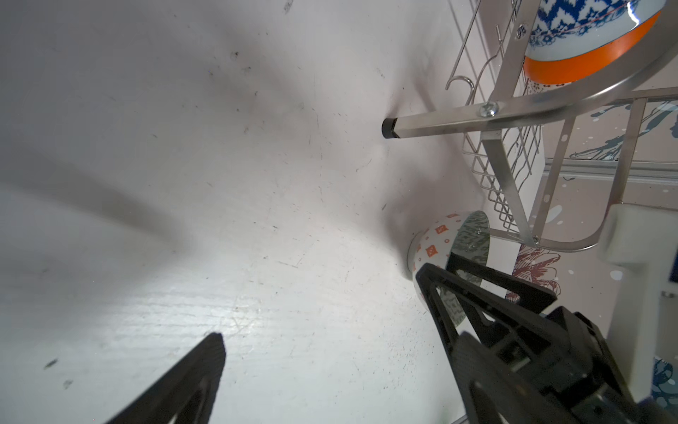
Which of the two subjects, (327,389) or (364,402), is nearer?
(327,389)

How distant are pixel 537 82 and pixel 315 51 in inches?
10.35

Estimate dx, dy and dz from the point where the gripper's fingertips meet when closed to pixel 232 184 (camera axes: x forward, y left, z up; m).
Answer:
(0.037, 0.057, 0.062)

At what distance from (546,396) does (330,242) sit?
147mm

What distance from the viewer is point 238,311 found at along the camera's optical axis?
0.146 m

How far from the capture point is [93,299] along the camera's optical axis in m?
0.101

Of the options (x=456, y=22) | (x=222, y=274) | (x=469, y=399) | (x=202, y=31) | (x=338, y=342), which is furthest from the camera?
(x=456, y=22)

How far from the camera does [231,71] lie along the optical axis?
4.75 inches

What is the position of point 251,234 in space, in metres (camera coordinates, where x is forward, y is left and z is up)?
(0.143, 0.052, -0.015)

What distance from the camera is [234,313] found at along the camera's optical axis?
0.145m

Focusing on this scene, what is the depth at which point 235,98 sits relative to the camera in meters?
0.124

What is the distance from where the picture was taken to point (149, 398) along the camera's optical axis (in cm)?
6.3

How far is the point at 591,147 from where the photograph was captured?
0.667 m

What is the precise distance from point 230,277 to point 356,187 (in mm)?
110

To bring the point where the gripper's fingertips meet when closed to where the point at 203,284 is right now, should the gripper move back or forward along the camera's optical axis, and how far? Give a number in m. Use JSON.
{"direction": "forward", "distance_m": 0.036}

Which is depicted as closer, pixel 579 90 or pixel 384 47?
pixel 579 90

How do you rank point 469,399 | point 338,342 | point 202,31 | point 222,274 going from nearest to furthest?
1. point 469,399
2. point 202,31
3. point 222,274
4. point 338,342

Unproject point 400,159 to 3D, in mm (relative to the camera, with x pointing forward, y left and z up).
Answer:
(228, -59, 42)

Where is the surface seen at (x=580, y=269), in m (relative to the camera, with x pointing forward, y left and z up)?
(0.652, -0.665, -0.161)

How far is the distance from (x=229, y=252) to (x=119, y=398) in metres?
0.078

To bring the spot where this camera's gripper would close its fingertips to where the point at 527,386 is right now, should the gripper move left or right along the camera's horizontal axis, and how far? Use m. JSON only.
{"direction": "right", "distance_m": 0.054}

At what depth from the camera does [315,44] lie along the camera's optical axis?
0.488 ft

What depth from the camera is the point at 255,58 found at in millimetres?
127

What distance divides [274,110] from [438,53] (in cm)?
19.4

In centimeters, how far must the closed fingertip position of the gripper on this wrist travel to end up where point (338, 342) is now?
13.7

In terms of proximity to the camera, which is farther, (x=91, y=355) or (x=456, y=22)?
(x=456, y=22)

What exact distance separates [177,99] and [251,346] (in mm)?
141
